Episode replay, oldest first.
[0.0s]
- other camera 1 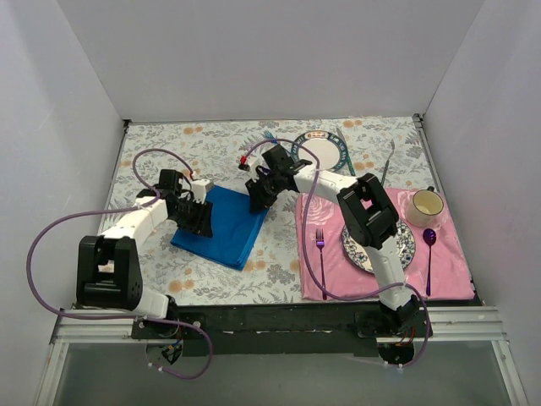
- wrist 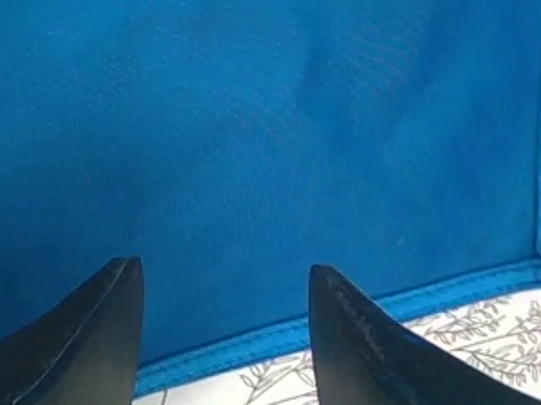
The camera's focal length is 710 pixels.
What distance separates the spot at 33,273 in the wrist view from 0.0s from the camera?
7 inches
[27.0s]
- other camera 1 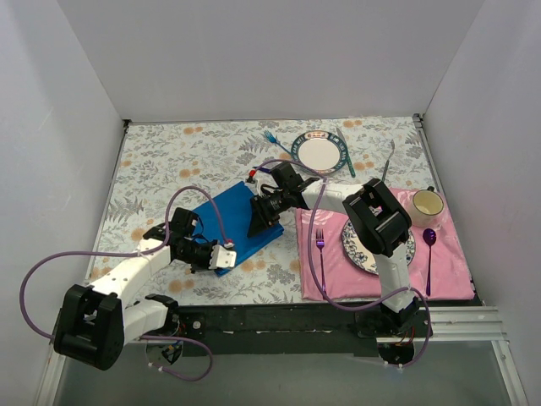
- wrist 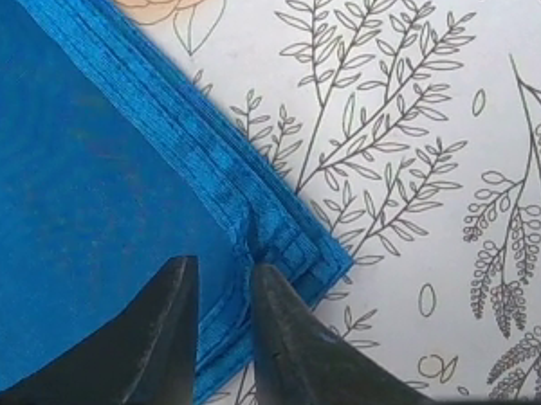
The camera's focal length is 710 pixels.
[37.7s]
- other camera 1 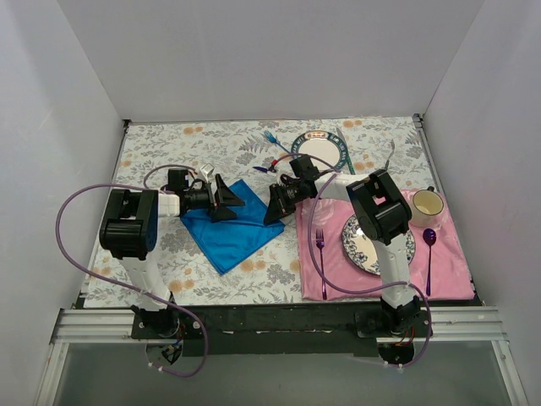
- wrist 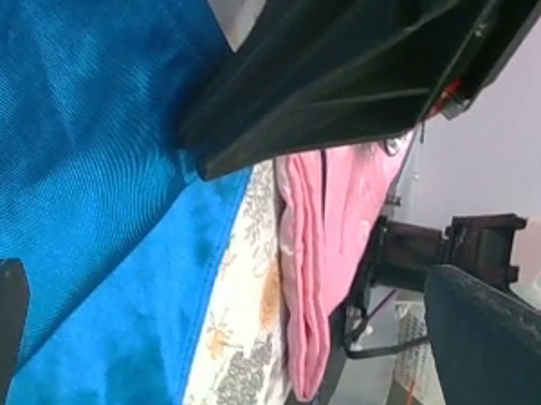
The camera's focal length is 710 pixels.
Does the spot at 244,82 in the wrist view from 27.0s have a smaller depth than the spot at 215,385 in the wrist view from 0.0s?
yes
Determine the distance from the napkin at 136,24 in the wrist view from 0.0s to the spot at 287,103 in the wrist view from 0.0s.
2 inches
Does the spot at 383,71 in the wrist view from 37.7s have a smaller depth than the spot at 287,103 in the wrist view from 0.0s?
no
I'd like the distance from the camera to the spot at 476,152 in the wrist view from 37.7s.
35 inches
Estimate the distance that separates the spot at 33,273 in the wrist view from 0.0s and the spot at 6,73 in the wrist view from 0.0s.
2 inches
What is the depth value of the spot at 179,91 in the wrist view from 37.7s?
9 inches
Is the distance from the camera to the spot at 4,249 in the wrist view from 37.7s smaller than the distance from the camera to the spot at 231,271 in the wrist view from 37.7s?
yes
